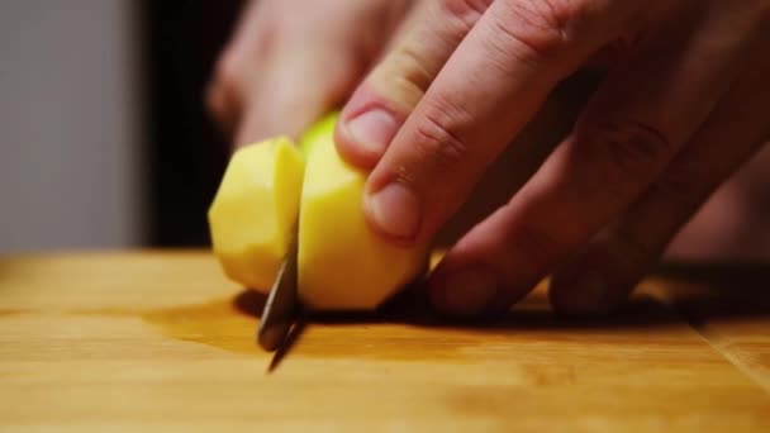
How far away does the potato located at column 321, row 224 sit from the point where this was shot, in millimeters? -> 344 millimeters
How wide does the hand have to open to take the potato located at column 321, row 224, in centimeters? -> 5.6 centimeters
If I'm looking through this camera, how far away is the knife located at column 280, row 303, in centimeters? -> 33.5 centimeters
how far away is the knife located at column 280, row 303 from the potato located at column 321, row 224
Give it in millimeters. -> 24 millimeters
